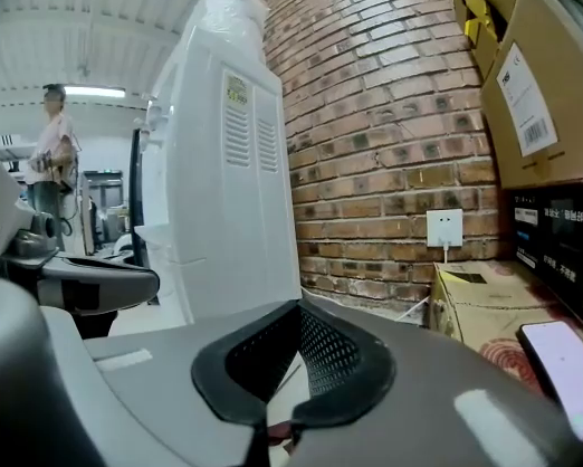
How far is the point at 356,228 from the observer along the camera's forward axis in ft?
1.500

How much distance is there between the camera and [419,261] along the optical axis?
14.38 inches

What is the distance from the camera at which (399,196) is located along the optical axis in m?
0.371

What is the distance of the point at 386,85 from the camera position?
0.317 metres

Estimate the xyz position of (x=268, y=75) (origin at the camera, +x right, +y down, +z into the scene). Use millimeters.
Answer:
(-62, -393, 319)

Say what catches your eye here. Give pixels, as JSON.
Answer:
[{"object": "person", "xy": [54, 142]}]

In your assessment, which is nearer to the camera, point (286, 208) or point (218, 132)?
point (218, 132)

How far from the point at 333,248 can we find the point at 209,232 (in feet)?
1.229

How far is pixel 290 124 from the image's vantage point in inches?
20.79

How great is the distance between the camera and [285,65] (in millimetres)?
496

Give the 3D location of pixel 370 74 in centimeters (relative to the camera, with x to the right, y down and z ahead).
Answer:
(22.4, -45.3, 33.3)

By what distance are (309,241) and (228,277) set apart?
0.343 metres

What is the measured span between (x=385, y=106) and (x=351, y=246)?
0.404m

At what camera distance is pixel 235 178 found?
27.6cm

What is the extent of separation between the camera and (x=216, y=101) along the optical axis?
9.06 inches

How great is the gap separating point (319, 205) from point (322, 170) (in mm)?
109

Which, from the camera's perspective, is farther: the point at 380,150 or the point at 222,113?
the point at 380,150
